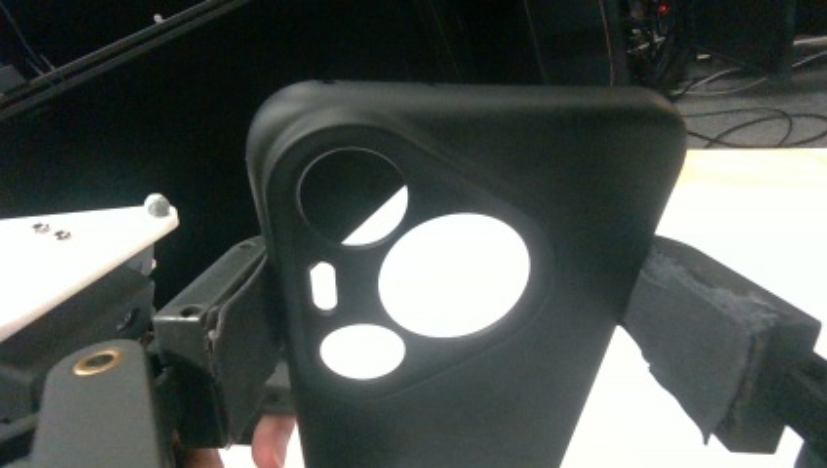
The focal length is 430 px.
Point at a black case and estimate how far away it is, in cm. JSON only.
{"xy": [554, 160], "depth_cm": 7.3}
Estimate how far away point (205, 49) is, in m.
0.918
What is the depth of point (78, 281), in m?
0.118
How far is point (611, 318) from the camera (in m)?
0.088
